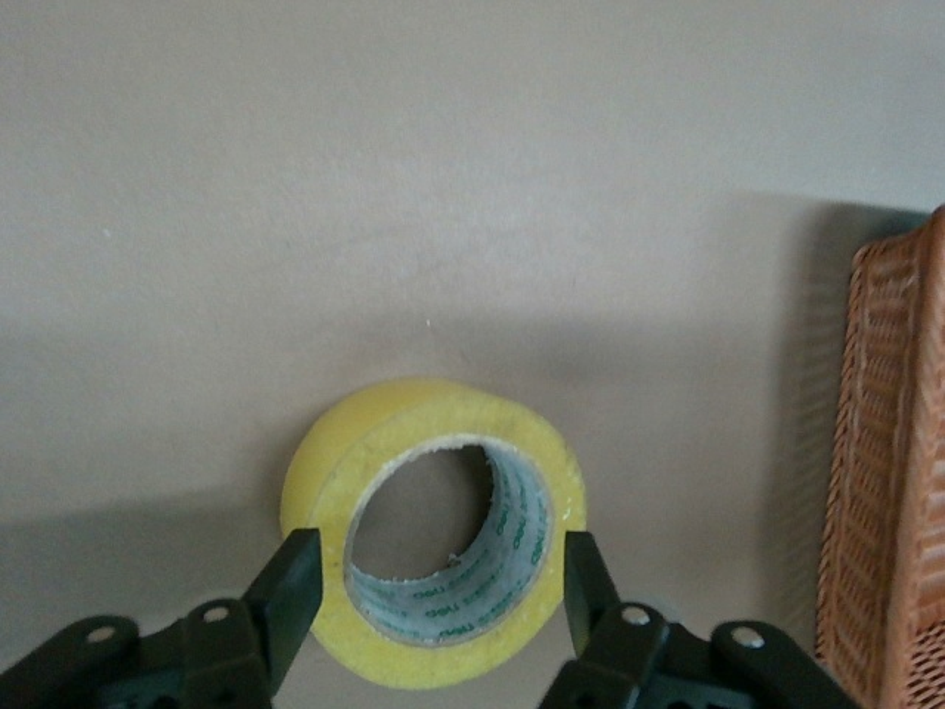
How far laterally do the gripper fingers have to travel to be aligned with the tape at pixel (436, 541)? Left: 0.008 m.
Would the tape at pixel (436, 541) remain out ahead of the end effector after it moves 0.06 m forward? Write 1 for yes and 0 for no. 1
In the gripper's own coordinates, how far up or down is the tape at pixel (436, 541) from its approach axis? Down: 0.024 m.
